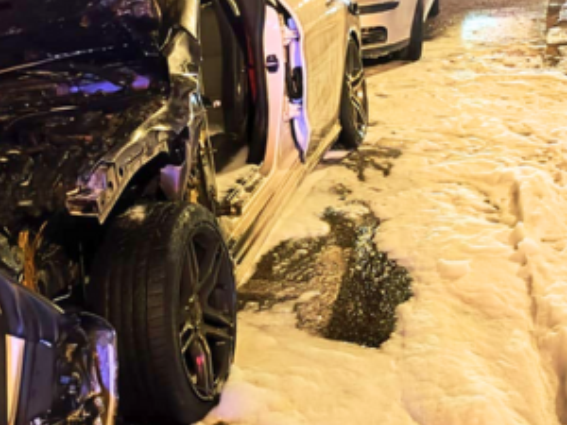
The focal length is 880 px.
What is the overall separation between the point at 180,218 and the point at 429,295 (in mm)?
1470

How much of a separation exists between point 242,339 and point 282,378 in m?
0.37

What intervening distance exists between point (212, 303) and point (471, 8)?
8522 mm

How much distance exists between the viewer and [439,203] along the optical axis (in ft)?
16.2

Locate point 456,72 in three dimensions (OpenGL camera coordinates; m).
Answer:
(1.47, 1.21, -7.76)

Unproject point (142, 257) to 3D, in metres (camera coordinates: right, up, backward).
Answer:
(-0.43, -0.14, -2.69)

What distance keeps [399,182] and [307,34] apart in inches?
49.5

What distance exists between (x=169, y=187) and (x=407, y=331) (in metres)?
1.17

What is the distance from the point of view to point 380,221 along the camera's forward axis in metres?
4.75

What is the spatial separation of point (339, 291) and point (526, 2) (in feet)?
26.1

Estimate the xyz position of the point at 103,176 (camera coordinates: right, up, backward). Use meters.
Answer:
(-0.50, 0.10, -2.41)

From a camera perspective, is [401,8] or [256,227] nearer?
[256,227]

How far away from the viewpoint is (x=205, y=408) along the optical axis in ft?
9.62

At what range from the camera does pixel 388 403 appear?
123 inches

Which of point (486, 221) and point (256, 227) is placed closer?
point (256, 227)

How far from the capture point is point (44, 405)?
175 centimetres

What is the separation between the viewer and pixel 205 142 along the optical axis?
3403mm

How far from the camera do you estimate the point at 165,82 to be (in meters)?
3.04

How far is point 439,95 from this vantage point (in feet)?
23.3

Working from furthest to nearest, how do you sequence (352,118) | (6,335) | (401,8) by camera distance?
(401,8) > (352,118) > (6,335)

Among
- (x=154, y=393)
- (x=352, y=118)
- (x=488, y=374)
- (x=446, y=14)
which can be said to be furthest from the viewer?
(x=446, y=14)

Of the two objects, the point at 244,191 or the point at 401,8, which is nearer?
the point at 244,191

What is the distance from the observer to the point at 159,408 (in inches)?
110
